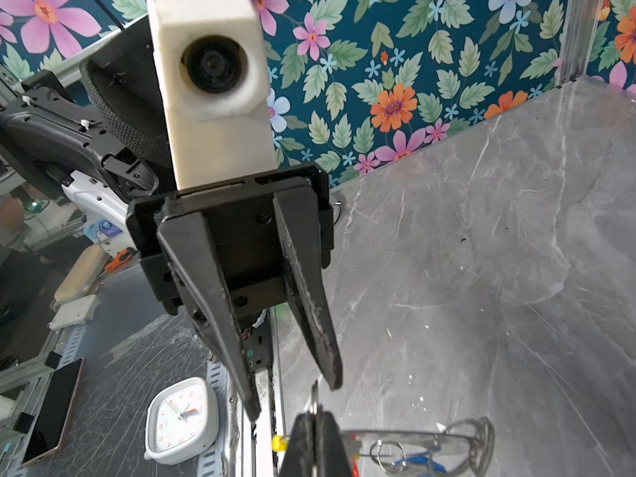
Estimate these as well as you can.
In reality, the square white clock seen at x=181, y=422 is 10.4 cm wide.
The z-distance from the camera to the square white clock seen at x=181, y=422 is 42.8 cm.
